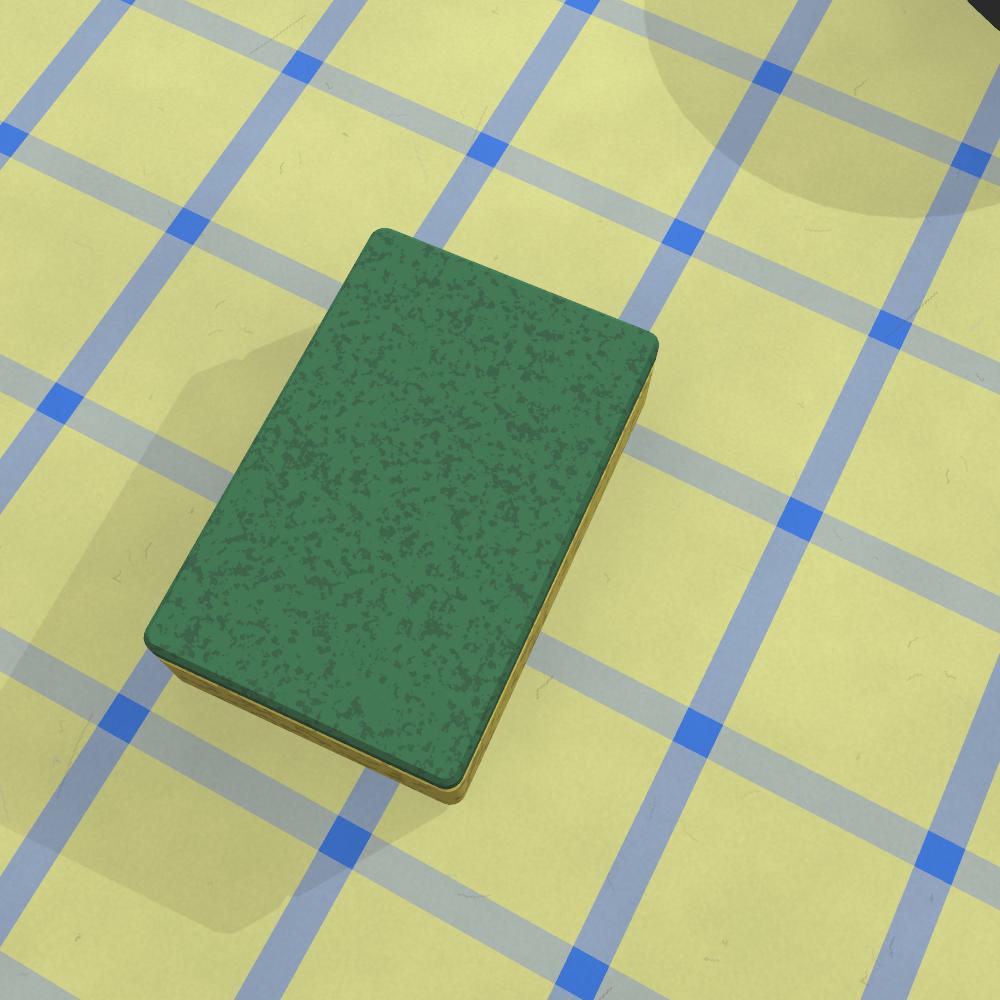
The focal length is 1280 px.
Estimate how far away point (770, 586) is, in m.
0.248
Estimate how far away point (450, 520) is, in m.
0.225
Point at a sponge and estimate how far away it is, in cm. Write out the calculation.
Pixel: (408, 513)
Edge pixels: (295, 733), (508, 276)
Span in the image = √((508 - 295)² + (733 - 276)²) = 504 px
Actual span ≈ 9.3 cm
Distance = focal length × actual span / span in the image = 1280 × 9.3 / 504 = 23.6 cm
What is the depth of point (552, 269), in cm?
27.3
